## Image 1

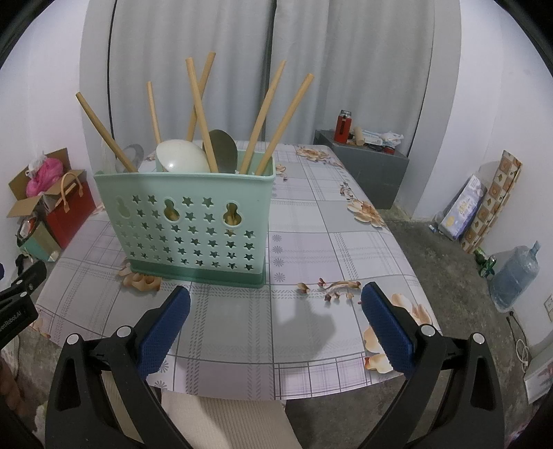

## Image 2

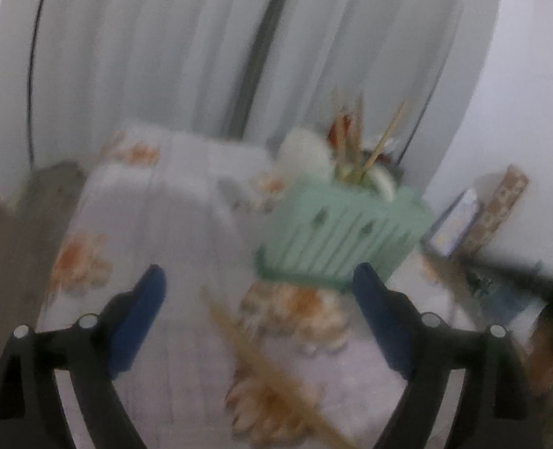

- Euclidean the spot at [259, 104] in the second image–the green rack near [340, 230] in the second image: 87.4 cm
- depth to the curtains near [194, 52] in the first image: 85.0 cm
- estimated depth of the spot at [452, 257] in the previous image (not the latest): 102.5 cm
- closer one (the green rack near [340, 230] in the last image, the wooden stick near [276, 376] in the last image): the wooden stick
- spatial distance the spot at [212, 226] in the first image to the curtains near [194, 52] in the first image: 126.9 cm
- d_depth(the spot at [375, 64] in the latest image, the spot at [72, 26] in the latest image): 58.3 cm
